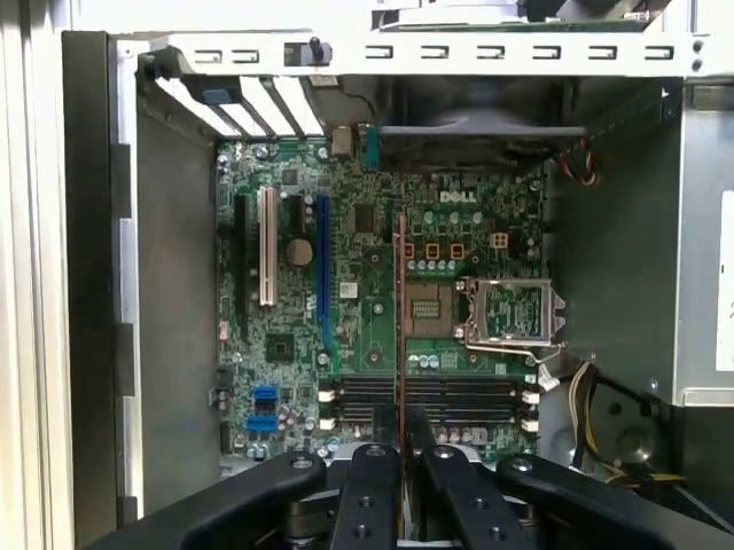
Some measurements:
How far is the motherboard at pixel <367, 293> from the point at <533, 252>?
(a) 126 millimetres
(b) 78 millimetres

(a)

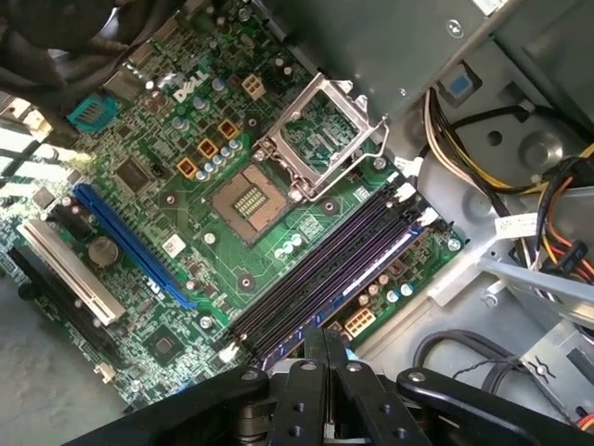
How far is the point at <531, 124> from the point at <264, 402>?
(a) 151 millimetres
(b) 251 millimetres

(b)

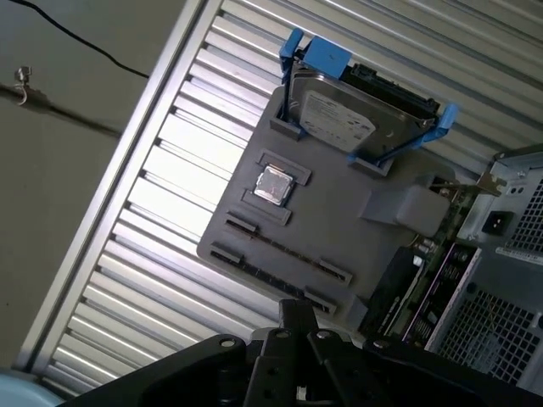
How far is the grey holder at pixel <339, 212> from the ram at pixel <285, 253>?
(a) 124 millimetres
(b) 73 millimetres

(b)

